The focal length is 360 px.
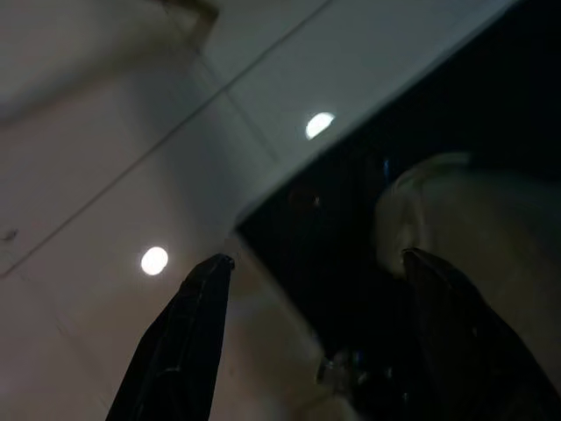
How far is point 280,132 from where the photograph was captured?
68.2cm

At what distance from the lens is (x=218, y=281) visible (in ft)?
0.325

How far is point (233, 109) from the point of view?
68.4cm

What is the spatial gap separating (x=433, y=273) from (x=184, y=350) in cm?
6.9

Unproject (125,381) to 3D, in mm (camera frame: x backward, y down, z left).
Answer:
(-68, 32, 30)

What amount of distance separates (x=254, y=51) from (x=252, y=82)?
0.180ft

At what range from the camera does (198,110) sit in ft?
2.265

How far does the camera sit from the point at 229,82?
67.7 centimetres

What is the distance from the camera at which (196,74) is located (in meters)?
0.681

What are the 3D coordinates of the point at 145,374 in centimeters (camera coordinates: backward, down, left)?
(-6.9, 3.1, 2.7)

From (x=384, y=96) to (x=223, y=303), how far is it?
63.5 cm

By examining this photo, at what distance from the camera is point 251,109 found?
26.81 inches

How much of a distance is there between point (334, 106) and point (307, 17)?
16.5 cm

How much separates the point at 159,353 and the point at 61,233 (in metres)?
0.819

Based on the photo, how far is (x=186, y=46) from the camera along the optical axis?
67.6 centimetres

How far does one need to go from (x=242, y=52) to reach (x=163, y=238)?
0.390 meters

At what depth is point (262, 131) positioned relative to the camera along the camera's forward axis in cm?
68.3

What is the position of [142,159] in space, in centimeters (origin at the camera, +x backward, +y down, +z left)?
(-71.8, -10.7, 29.0)
